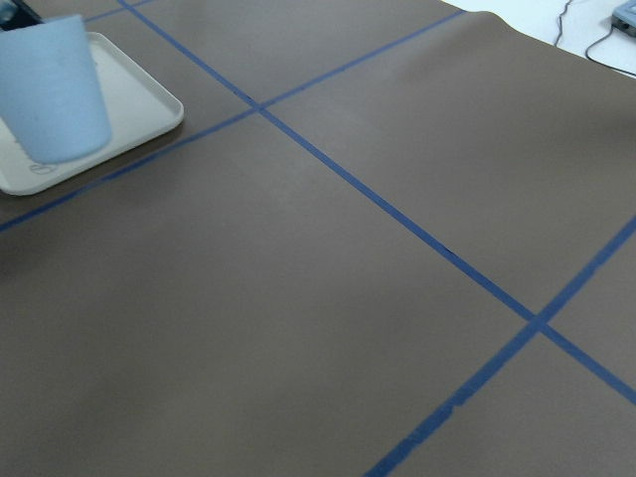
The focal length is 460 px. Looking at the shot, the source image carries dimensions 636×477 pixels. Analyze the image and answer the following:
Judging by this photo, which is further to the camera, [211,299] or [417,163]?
[417,163]

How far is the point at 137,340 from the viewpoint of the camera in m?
0.372

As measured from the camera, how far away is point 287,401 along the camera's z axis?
0.334 meters

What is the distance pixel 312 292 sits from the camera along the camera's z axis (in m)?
0.395

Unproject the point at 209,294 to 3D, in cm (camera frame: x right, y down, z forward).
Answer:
(-9.5, 5.0, 39.8)

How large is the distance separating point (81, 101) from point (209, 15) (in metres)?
0.458

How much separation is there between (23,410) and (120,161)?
28.2 centimetres

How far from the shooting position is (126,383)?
1.143 ft

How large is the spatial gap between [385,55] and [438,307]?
41.5 cm

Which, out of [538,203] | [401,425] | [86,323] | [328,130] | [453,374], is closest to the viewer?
[401,425]

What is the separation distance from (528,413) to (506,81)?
17.06 inches

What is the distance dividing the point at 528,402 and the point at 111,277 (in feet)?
1.169

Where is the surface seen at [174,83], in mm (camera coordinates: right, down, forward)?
(-196, -208, 623)

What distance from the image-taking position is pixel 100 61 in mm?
669

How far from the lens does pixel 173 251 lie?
0.430 metres

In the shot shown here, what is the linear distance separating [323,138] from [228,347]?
274mm

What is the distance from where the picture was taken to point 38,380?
353mm

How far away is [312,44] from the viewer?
26.68 inches

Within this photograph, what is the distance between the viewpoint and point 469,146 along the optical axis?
1.684ft

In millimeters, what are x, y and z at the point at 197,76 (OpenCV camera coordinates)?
(-168, -222, 632)

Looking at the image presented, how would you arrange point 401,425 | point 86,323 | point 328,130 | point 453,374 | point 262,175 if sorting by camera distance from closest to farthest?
point 401,425 < point 453,374 < point 86,323 < point 262,175 < point 328,130

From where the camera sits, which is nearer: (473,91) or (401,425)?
(401,425)

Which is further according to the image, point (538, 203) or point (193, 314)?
point (538, 203)
